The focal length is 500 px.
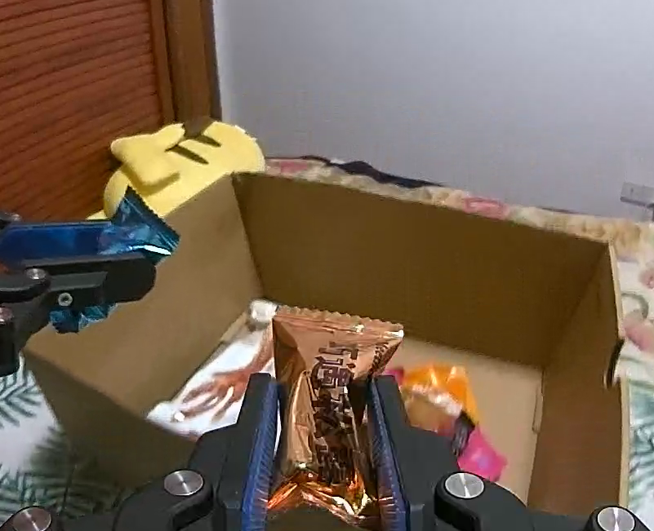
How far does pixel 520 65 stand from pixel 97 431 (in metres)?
1.86

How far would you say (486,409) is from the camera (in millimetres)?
350

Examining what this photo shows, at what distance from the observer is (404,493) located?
3.04 inches

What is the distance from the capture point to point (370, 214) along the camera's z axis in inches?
14.96

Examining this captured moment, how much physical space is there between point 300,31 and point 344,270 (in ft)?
5.98

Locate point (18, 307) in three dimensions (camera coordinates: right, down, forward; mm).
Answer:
(-93, 13, 131)

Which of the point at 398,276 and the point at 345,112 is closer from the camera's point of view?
the point at 398,276

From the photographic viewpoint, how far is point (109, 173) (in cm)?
103.4

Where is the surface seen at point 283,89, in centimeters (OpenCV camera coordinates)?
(-19.0, -77.8, 212.2)

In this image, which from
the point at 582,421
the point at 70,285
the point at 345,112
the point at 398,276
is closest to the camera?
the point at 70,285

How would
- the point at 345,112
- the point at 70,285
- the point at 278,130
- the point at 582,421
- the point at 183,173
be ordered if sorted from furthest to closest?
1. the point at 278,130
2. the point at 345,112
3. the point at 183,173
4. the point at 582,421
5. the point at 70,285

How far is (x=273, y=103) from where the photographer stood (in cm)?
218.5

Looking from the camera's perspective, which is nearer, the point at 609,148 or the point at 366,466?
the point at 366,466

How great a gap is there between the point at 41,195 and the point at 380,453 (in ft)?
3.22

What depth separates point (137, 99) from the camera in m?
1.06

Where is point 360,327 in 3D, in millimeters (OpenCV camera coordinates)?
(9, 16, 132)

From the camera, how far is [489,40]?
1671 mm

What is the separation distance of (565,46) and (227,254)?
1691 mm

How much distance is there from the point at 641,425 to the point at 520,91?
168.7 cm

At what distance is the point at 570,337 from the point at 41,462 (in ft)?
1.29

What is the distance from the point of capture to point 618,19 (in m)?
1.42

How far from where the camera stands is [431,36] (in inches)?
68.92

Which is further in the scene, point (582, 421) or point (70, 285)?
point (582, 421)
